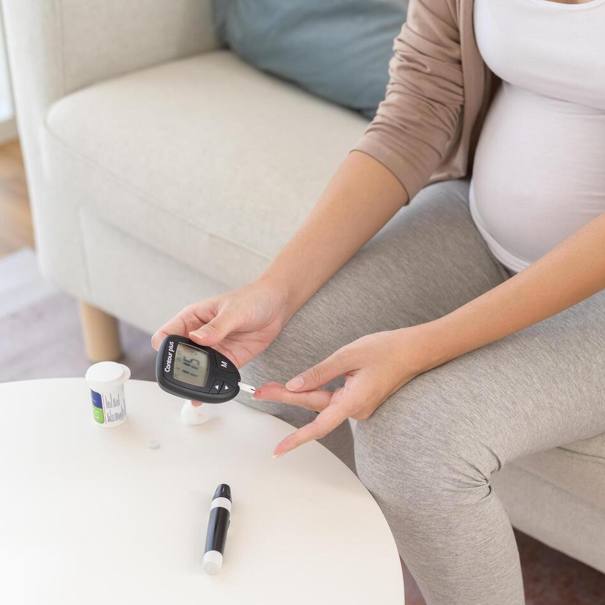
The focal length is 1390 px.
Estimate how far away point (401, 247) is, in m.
1.49
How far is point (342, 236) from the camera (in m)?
1.46
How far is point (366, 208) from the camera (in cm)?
148.7
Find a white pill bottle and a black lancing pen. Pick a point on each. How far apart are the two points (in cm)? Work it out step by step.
White pill bottle: pixel (108, 393), depth ≈ 128.9 cm
Black lancing pen: pixel (217, 529), depth ≈ 119.1 cm
Offset across the image ≈ 16.2 cm
Depth offset = 128.9 - 119.1 = 9.8 cm
Straight-line distance = √(offset across the image² + depth offset²) = √(16.2² + 9.8²) = 18.9 cm
